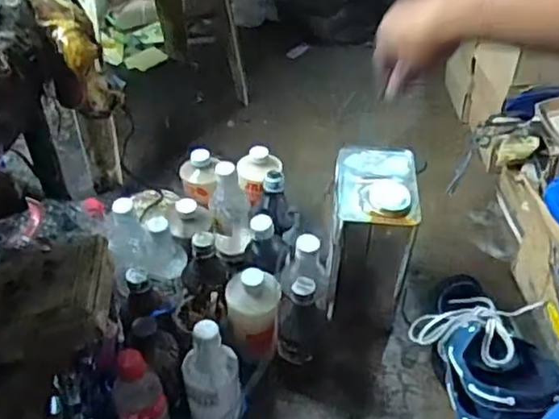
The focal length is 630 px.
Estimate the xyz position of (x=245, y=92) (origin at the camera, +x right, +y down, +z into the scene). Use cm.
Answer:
(-7.3, -25.4, 135.3)

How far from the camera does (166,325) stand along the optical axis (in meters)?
0.826

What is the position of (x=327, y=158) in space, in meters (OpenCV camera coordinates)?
(0.095, -0.102, 1.254)

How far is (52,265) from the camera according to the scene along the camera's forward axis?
595 millimetres

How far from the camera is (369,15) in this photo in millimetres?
1570

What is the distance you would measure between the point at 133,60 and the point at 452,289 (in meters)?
1.014

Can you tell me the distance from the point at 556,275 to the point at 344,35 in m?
0.917

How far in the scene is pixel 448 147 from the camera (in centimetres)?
128.7

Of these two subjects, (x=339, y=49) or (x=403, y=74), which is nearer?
(x=403, y=74)

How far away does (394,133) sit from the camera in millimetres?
1286

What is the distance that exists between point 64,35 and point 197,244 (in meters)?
0.380

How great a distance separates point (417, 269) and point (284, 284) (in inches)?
10.89

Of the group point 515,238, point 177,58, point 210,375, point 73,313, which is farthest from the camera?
point 177,58

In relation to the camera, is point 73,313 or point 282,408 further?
point 282,408

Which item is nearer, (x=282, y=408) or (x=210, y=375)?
(x=210, y=375)

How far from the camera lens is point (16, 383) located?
1.821ft

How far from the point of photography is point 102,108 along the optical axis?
54.6 cm

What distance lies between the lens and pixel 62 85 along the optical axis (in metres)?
0.510

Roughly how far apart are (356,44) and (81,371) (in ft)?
3.600

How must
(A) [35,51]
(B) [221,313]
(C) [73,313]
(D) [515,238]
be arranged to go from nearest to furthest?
(A) [35,51] < (C) [73,313] < (B) [221,313] < (D) [515,238]

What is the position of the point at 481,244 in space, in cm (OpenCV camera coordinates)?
(33.7, 5.9, 105.3)

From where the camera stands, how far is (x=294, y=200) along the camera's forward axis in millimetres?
1091

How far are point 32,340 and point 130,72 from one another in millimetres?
1006
